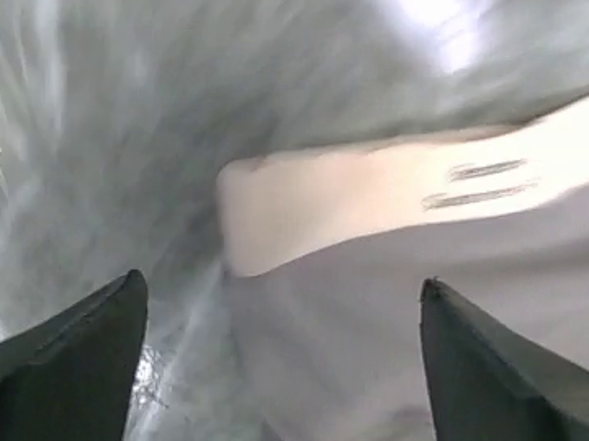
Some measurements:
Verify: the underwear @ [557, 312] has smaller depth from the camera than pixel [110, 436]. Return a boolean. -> False
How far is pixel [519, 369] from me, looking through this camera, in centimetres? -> 9 centimetres.
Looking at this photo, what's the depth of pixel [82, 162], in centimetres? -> 21 centimetres.
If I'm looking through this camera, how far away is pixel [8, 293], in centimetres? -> 21 centimetres.
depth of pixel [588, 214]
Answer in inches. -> 12 inches.
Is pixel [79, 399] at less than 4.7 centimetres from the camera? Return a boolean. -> False
